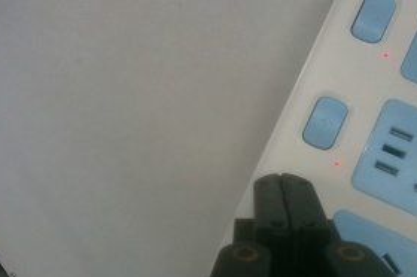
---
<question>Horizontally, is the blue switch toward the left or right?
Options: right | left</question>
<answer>right</answer>
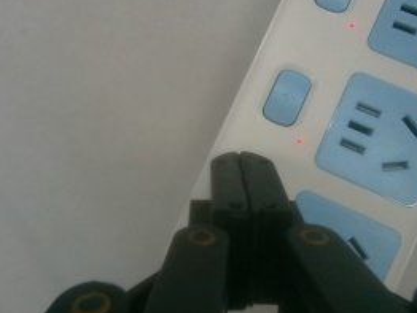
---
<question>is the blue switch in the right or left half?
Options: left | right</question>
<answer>right</answer>
